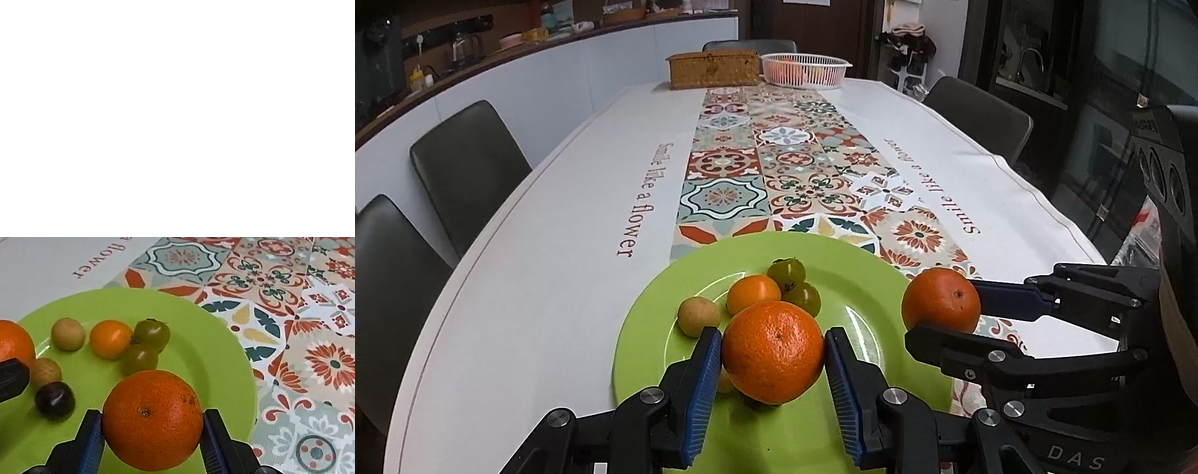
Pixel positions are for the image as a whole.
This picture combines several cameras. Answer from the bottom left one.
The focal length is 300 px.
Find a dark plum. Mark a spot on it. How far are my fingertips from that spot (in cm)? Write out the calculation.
Where the fingertips would meet: pixel (154, 418), depth: about 12.9 cm
Dark plum: pixel (54, 400), depth: about 19.3 cm
Forward = object depth - fingertip depth = 19.3 - 12.9 = 6.4 cm
Right of the fingertips: about -6.7 cm
Down from the fingertips: about 0.7 cm
Total distance = sqrt(forward^2 + right^2 + down^2) = sqrt(6.4^2 + (-6.7)^2 + 0.7^2) = 9.3 cm
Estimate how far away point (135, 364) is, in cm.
21.4
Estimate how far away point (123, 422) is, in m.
0.101
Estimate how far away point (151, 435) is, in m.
0.097
